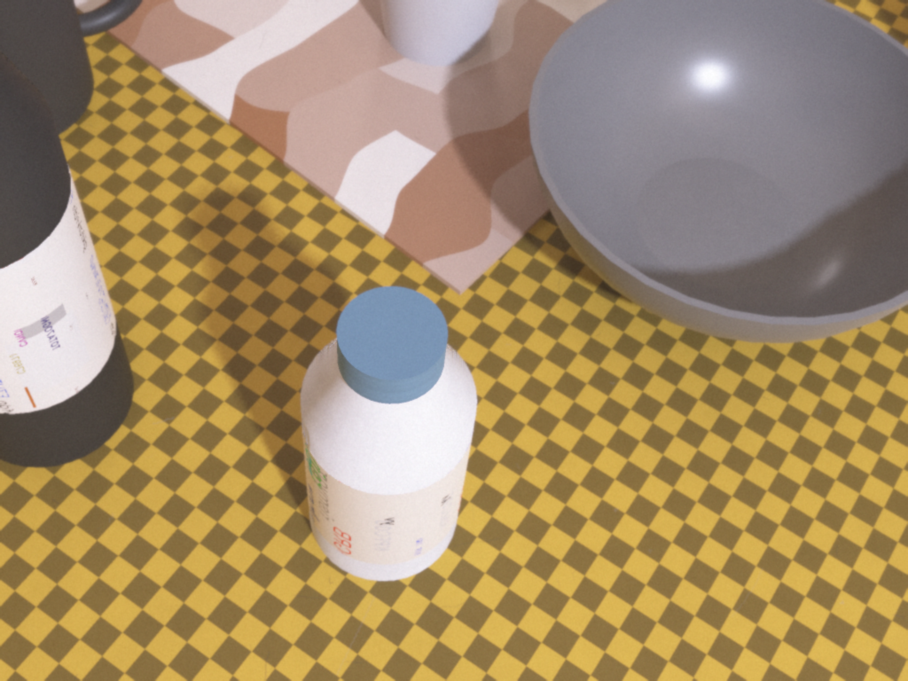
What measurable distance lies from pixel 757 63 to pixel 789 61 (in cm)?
1.3

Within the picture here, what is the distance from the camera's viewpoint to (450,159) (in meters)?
0.504

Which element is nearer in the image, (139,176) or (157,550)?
(157,550)

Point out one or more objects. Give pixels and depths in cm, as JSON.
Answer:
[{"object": "bottle", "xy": [387, 435], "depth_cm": 33.0}]

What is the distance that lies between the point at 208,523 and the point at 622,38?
25.7 centimetres

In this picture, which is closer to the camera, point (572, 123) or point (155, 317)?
point (155, 317)

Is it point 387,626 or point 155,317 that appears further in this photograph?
point 155,317

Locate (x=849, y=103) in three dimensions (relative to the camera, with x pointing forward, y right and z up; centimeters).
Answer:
(49.8, 16.5, 9.9)

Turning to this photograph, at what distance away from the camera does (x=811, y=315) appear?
0.456 meters

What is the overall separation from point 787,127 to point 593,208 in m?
0.099

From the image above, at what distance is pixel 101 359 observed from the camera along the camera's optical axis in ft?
1.291

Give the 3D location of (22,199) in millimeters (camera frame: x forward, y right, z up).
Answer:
(313, -113, 37)

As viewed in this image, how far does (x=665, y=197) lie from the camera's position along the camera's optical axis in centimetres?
49.6

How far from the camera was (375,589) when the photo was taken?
1.325 feet

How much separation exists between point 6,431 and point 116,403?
0.039 meters

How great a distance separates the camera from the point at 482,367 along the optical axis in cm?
45.4

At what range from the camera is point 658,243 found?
483 millimetres

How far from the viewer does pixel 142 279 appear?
0.464m
